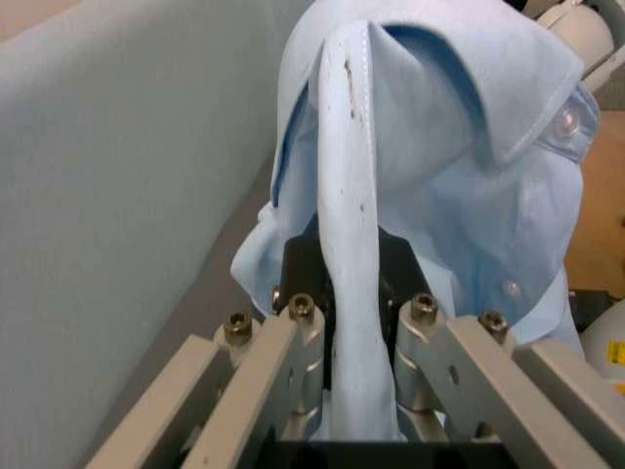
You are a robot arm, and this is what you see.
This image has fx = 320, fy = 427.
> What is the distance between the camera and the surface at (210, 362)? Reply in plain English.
The image puts the surface at (210, 362) at a depth of 3.0 in.
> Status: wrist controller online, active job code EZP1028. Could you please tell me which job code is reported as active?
The active job code is EZP1028.
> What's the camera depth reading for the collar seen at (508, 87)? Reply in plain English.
The image puts the collar seen at (508, 87) at a depth of 5.1 in.
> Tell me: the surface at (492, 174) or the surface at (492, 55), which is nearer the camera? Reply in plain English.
From the camera's viewpoint, the closer of the surface at (492, 174) and the surface at (492, 55) is the surface at (492, 55).
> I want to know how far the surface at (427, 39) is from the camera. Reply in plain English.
Relative to the camera, the surface at (427, 39) sits at a depth of 5.0 in.
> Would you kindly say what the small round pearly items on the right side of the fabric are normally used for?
They are buttons, normally used for fastening a garment.
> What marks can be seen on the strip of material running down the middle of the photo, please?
Small dark brownish specks
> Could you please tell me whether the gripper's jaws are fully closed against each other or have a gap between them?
The jaws have a gap between them, with a strip of fabric in it.
